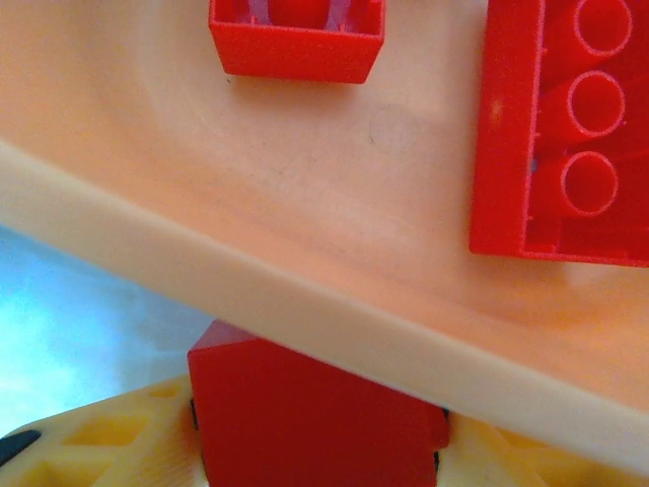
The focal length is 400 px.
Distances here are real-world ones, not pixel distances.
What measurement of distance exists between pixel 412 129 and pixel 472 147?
0.62 inches

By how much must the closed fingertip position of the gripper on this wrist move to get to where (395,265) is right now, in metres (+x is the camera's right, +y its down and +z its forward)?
(0.018, -0.030, 0.001)

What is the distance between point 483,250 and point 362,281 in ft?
0.091

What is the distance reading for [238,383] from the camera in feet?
0.210

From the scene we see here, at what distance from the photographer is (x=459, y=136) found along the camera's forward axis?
0.098 m

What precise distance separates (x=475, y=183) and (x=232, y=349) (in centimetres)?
6.6

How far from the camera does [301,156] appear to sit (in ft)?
0.306

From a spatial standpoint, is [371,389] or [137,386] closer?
[371,389]

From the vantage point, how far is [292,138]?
0.305 feet

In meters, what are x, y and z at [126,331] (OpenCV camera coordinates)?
(-0.045, 0.020, 0.093)

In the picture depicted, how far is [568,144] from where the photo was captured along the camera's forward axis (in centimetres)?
8.3

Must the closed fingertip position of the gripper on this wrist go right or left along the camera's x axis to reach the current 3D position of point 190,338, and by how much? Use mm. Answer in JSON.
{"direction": "left", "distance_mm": 31}

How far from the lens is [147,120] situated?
85 millimetres

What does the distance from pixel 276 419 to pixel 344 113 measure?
0.068 m

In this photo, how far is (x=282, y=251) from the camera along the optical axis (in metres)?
0.087

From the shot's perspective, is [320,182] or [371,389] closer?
[371,389]

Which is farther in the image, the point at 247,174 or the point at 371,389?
the point at 247,174

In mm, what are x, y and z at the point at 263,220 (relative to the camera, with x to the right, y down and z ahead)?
(-12, -6, 91)

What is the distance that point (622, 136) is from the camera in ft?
0.268

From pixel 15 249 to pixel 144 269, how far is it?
69mm

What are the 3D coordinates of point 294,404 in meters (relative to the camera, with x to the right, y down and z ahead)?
(-0.004, 0.025, 0.064)

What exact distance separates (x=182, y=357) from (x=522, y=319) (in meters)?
0.083

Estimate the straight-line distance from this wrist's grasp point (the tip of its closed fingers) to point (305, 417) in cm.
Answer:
3.1

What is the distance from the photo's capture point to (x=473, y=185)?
0.098 metres
